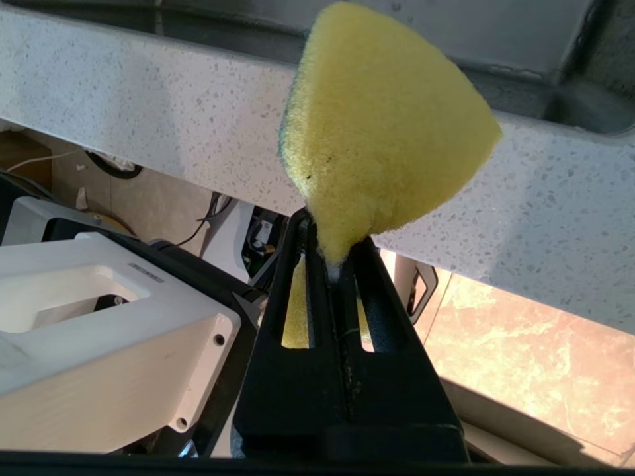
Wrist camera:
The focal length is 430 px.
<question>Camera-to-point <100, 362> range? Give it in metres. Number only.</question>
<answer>0.253</answer>
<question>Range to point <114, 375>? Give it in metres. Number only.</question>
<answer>0.274</answer>
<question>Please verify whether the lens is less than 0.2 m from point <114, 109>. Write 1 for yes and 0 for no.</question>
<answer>0</answer>
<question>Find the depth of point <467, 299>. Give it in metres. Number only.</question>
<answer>1.238</answer>
